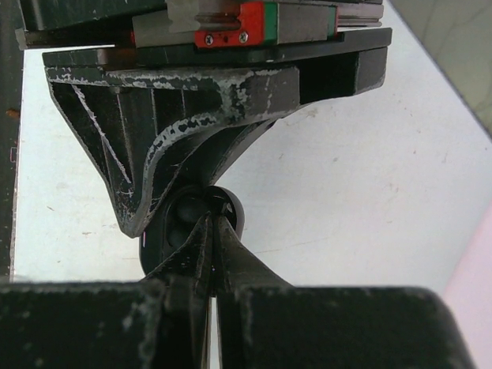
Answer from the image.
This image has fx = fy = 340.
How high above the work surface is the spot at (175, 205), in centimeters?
Relative to the work surface, the height of the spot at (175, 205) is 15.9 cm.
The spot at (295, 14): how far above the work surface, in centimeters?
The spot at (295, 14) is 21.9 cm above the work surface.
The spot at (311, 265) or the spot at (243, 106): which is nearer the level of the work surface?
Of the spot at (311, 265) and the spot at (243, 106), the spot at (311, 265) is lower.
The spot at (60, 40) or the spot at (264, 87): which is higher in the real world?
Of the spot at (60, 40) and the spot at (264, 87), the spot at (264, 87) is higher.
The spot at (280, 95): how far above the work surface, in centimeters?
The spot at (280, 95) is 22.4 cm above the work surface.
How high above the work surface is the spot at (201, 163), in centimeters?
The spot at (201, 163) is 15.7 cm above the work surface.
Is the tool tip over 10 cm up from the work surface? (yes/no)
Yes.
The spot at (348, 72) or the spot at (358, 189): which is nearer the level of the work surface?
The one that's lower is the spot at (358, 189).
